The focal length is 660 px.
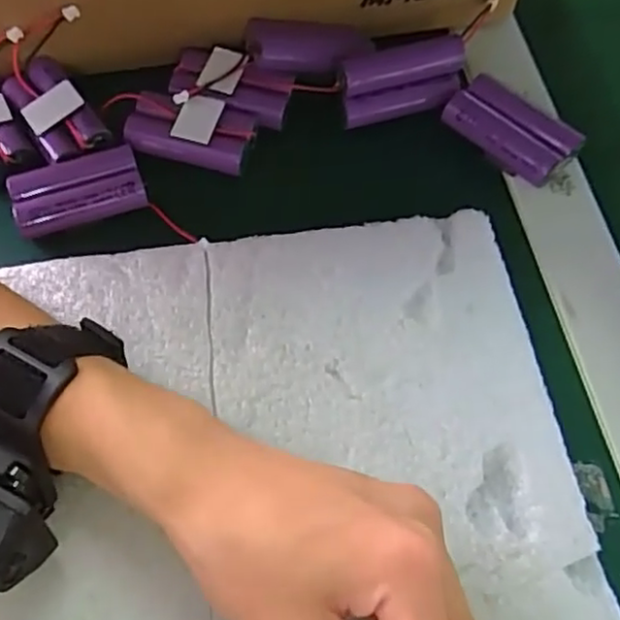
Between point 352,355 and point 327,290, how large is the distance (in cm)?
3.6

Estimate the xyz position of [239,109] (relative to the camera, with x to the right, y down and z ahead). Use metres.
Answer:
(-0.039, -0.107, 0.366)

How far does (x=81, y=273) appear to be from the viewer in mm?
314

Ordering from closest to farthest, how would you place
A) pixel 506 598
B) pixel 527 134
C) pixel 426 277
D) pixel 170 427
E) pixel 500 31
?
pixel 170 427 → pixel 506 598 → pixel 426 277 → pixel 527 134 → pixel 500 31

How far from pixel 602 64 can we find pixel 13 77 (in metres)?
0.475

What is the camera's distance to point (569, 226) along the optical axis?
1.197 feet

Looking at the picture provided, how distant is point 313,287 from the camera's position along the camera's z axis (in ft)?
1.051

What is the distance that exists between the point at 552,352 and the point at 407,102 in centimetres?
15.8

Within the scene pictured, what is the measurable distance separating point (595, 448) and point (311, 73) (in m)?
0.237

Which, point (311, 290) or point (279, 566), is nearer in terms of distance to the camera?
point (279, 566)

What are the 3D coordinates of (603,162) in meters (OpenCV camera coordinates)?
(0.260, -0.129, 0.648)

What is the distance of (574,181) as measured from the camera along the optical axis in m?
0.376

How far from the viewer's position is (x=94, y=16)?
1.148ft

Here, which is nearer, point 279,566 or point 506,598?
point 279,566

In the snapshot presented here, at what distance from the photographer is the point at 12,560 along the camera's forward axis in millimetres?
211

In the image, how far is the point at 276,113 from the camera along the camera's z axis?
367 millimetres

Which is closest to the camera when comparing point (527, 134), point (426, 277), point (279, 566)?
point (279, 566)

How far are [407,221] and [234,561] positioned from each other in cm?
20.3

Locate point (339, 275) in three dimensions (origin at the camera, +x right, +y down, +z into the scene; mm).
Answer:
(13, -16, 325)

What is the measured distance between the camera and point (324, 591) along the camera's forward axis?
0.192 metres

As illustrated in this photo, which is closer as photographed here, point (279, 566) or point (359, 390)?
point (279, 566)

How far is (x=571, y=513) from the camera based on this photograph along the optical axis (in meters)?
0.275

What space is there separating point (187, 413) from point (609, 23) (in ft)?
1.691
